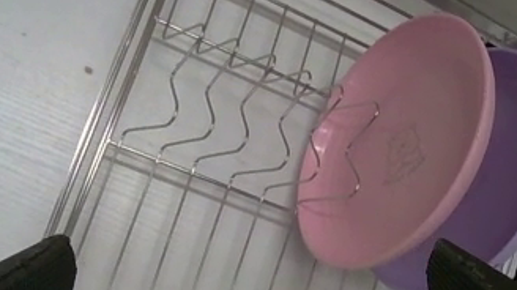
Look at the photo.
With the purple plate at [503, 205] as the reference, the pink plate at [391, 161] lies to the left in the picture.
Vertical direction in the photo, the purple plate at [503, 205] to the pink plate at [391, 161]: up.
